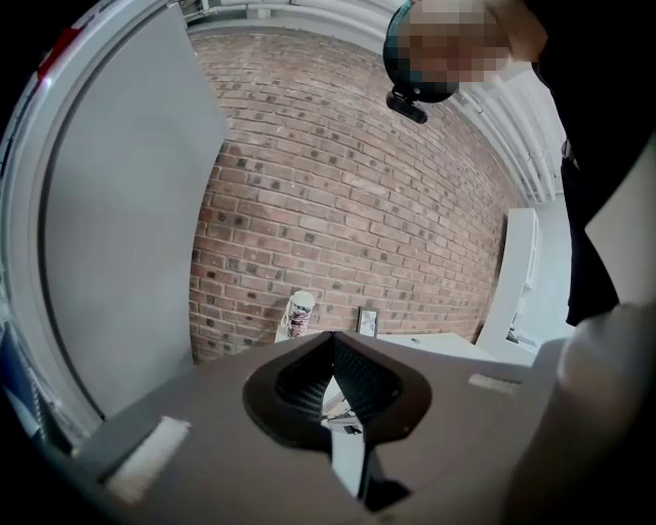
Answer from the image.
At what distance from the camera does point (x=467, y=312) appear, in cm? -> Estimated at 94.7 centimetres.
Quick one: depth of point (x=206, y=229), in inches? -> The depth is 20.0 inches.
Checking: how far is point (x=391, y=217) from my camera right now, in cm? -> 67.2 centimetres or so.
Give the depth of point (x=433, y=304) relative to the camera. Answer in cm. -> Point (x=433, y=304) sits about 82.1 centimetres away.
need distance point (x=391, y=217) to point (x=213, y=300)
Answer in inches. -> 33.8 inches or so.
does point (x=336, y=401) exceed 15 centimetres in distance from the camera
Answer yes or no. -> yes
